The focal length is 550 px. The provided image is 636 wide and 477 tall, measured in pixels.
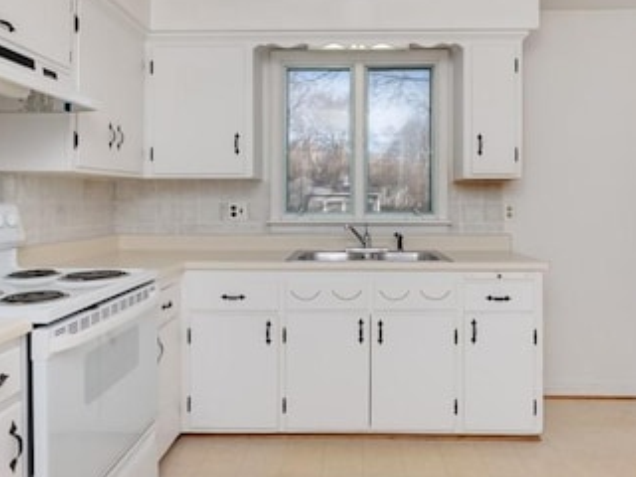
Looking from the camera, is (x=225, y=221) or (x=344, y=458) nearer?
(x=344, y=458)

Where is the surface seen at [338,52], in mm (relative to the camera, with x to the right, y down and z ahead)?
(139, -1167, 3397)

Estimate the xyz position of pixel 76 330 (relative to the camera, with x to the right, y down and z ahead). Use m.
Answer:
(-0.71, 0.27, 1.71)

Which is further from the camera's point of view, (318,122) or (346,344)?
(318,122)

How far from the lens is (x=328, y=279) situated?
9.20ft

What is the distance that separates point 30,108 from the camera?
228cm

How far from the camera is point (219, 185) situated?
136 inches

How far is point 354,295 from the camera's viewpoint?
9.17ft

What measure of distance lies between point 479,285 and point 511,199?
0.88m

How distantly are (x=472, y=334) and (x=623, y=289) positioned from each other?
4.24 feet

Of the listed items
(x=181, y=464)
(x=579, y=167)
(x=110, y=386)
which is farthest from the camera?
(x=579, y=167)

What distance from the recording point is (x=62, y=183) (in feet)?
9.52

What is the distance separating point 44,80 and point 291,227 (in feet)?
5.75

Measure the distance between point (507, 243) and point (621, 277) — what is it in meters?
0.75

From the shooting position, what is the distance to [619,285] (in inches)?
133

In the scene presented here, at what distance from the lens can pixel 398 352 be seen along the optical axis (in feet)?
9.21

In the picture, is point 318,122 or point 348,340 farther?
point 318,122

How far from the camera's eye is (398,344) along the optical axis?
9.21ft

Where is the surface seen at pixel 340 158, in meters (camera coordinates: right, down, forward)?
(0.16, -0.52, 3.51)

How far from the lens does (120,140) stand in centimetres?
286

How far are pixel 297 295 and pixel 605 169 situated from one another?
210 centimetres

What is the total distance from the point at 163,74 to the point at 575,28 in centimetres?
252

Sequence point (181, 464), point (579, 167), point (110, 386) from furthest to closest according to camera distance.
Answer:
1. point (579, 167)
2. point (181, 464)
3. point (110, 386)
